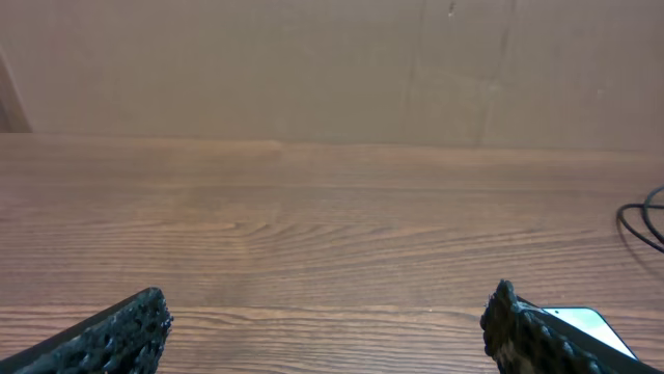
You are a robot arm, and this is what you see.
<question>Under 300 millimeters from the camera, the point at (553, 170)?
(a) No (b) Yes</question>
<answer>a</answer>
<question>whats closer to the camera the point at (272, 141) or the point at (89, 225)
(a) the point at (89, 225) (b) the point at (272, 141)</question>
<answer>a</answer>
<question>Is the point at (34, 331) or the point at (131, 186) the nearer one?
(a) the point at (131, 186) (b) the point at (34, 331)</question>
<answer>b</answer>
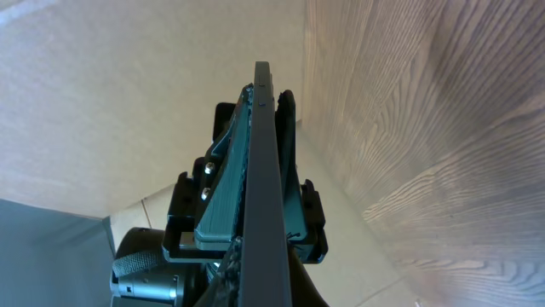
<question>Under 510 millimeters from the camera, the point at (430, 14)?
(a) Yes (b) No</question>
<answer>a</answer>
<question>whats closer to the camera the point at (58, 24) or the point at (28, 267)
(a) the point at (58, 24) (b) the point at (28, 267)</question>
<answer>a</answer>
<question>Is the point at (321, 90) or the point at (144, 109) the nearer one?
(a) the point at (321, 90) (b) the point at (144, 109)</question>
<answer>b</answer>
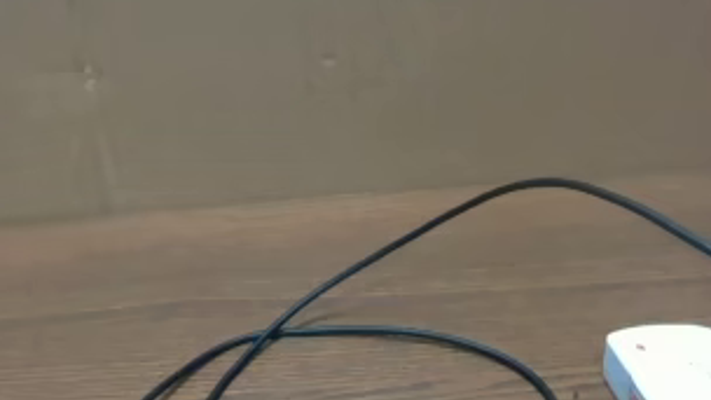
<question>Under 200 millimeters from the camera, the point at (527, 349)?
(a) No (b) Yes</question>
<answer>a</answer>
<question>whats closer to the camera the point at (431, 302) or the point at (15, 134)
(a) the point at (431, 302) (b) the point at (15, 134)</question>
<answer>a</answer>
<question>Is the point at (642, 396) or the point at (431, 33) the nearer one?
(a) the point at (642, 396) (b) the point at (431, 33)</question>
<answer>a</answer>
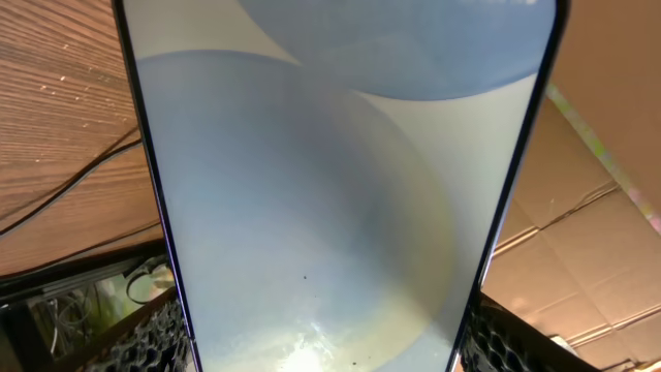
<question>Under 110 millimeters from the camera, the point at (178, 266)?
(a) Yes (b) No</question>
<answer>a</answer>
<question>whats closer to the camera the point at (403, 352) or the point at (492, 87)
(a) the point at (403, 352) (b) the point at (492, 87)</question>
<answer>b</answer>
<question>Is the point at (606, 334) or the point at (249, 179) the nearer one?
(a) the point at (606, 334) (b) the point at (249, 179)</question>
<answer>b</answer>
